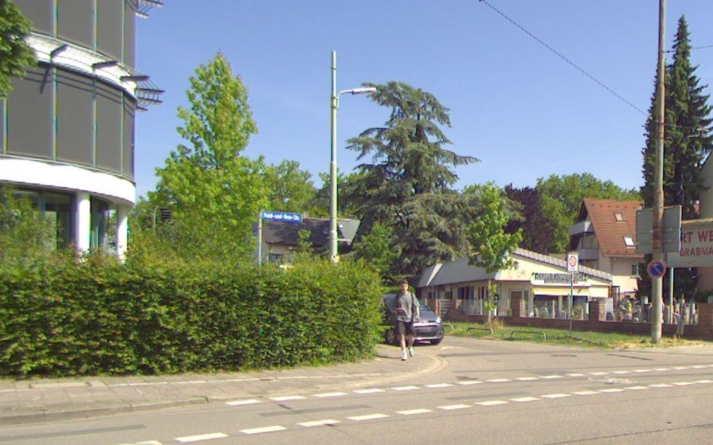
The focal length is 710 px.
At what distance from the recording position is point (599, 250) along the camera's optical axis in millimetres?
68189

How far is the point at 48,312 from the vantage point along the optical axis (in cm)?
1235

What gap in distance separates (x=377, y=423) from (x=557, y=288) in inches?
1332

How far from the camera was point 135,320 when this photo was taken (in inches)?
509

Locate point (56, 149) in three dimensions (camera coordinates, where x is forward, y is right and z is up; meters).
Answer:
(20.67, -7.78, 1.74)

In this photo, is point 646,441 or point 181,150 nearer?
point 646,441

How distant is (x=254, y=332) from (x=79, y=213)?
9546 mm

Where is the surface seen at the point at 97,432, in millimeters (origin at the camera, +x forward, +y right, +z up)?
(7792, -2682, -2134)

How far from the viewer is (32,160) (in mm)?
20193

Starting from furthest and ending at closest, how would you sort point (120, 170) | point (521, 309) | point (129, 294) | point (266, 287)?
point (521, 309)
point (120, 170)
point (266, 287)
point (129, 294)

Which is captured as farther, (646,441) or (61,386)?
(61,386)

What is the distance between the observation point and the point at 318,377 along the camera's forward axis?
40.0ft

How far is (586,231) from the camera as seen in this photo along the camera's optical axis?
7213 cm

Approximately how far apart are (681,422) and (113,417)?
21.9ft

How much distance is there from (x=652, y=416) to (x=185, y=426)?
5488 mm

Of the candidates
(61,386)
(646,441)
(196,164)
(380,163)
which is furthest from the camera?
(380,163)

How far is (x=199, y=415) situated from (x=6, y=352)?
521cm

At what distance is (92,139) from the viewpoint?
70.9ft

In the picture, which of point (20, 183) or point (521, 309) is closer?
point (20, 183)

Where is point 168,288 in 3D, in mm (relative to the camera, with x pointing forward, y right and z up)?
(13084, -3230, -1147)

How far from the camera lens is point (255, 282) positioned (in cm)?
1378

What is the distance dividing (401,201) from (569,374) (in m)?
62.0

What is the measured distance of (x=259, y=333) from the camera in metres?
13.8
